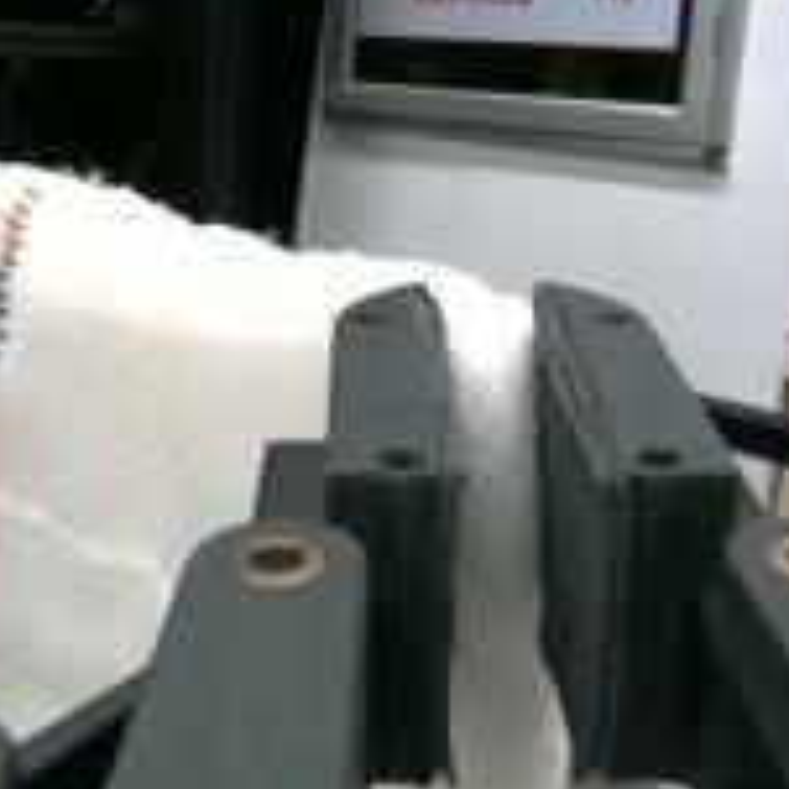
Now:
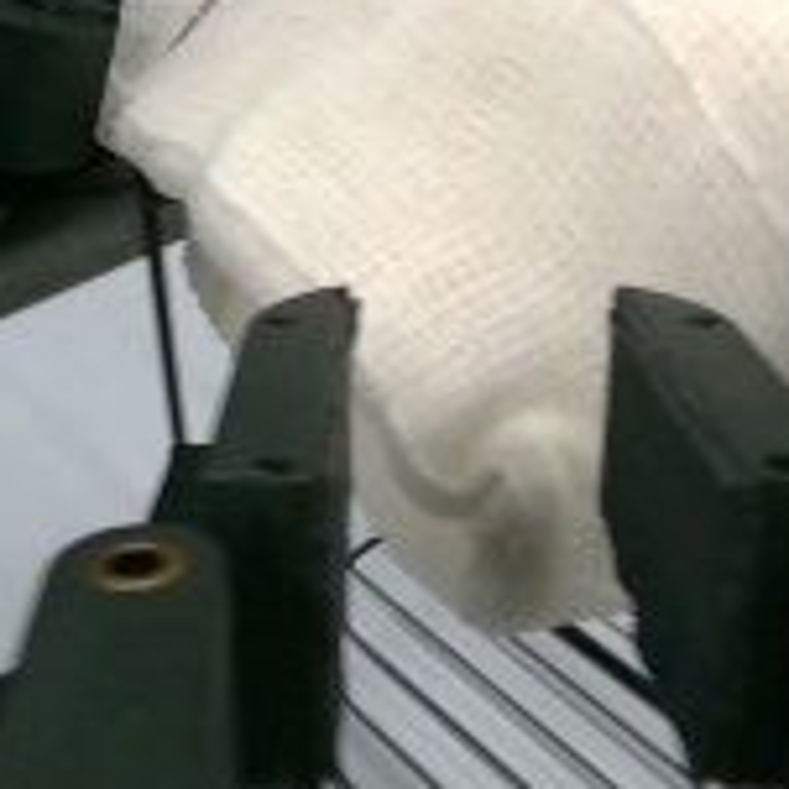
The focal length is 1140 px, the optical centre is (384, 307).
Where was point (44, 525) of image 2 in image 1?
out of view
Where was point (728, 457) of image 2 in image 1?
on the gripper
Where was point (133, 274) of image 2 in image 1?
out of view
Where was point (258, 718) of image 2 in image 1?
on the gripper
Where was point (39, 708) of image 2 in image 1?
on the gripper
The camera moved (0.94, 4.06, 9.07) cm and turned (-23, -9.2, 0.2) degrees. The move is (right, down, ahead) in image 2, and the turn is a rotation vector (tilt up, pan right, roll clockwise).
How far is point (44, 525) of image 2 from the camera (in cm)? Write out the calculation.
Same point in image 1: out of view, so can't triangulate
Estimated depth ≈ 43.6 cm
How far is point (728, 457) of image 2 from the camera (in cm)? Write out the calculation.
Same point in image 1: it moves with the camera, so can't triangulate
Estimated depth ≈ 7.7 cm
